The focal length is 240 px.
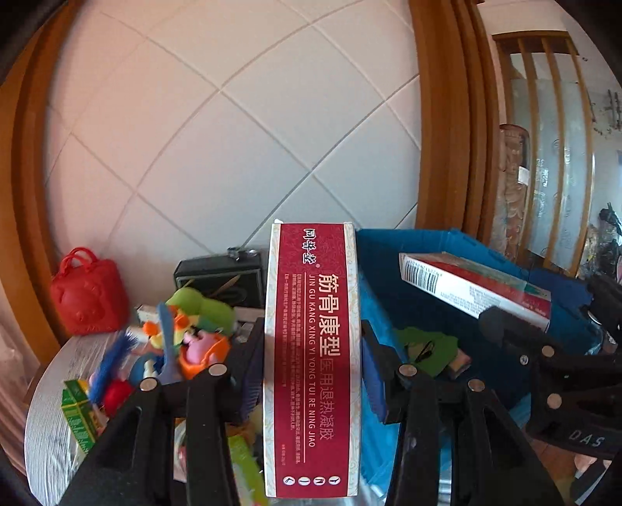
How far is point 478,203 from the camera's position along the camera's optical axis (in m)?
0.82

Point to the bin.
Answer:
(428, 249)

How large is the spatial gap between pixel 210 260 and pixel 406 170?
787mm

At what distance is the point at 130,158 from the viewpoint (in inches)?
21.07

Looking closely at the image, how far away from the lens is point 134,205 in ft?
1.96

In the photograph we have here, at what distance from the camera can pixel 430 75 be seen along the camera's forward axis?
1.971ft

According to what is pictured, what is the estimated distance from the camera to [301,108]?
0.65 meters

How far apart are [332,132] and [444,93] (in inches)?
19.41

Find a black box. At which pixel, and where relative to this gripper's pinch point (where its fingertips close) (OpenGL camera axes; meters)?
[222,276], offset (-0.249, -0.003, -0.511)

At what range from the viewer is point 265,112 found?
62.1 cm

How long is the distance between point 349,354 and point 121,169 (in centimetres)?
82.7

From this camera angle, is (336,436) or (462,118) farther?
(462,118)

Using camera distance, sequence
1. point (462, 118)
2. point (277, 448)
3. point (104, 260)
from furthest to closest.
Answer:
1. point (462, 118)
2. point (104, 260)
3. point (277, 448)

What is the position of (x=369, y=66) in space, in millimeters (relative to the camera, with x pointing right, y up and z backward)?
(213, 714, -631)

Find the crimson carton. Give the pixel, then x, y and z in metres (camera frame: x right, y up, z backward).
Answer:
(311, 362), at (0.000, -0.043, -0.097)

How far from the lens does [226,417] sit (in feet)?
0.20

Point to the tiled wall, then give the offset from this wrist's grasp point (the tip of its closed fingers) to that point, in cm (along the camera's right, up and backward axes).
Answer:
(233, 117), offset (-23.2, 47.5, -46.9)

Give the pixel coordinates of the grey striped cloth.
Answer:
(51, 409)

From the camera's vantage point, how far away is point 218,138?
611mm

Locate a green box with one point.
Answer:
(80,417)

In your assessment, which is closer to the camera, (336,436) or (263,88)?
(336,436)

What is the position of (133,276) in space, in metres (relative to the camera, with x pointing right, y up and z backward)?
(-0.620, -0.044, -0.671)

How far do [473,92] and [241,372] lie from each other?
1.17 m
